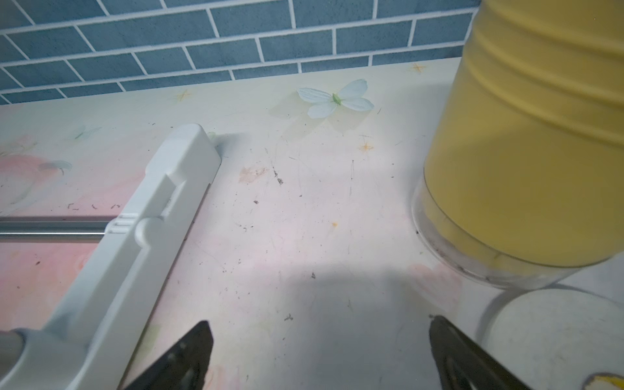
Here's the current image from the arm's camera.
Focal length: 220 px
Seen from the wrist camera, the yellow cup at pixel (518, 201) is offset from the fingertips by 8.8cm to the right.
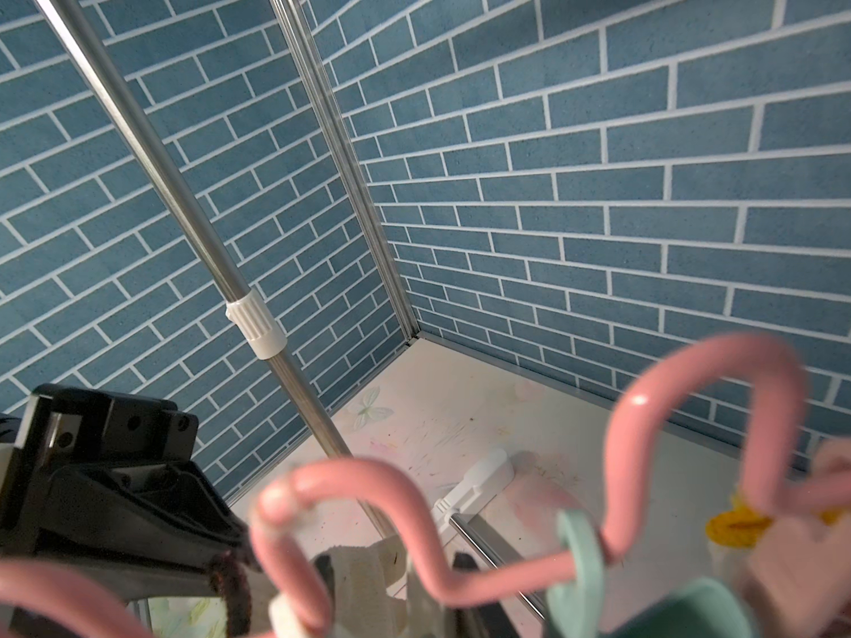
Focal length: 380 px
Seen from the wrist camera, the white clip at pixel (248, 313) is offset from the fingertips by 10.8cm to the left.
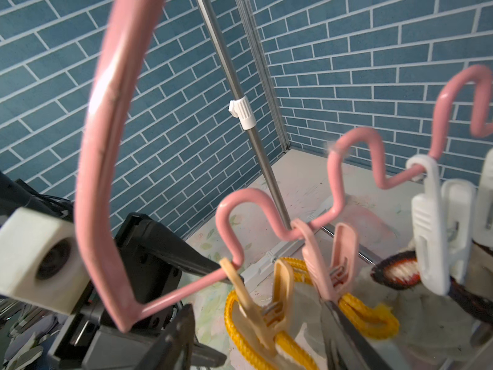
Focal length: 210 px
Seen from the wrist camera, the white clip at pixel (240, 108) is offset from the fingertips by 2.5cm to the left.
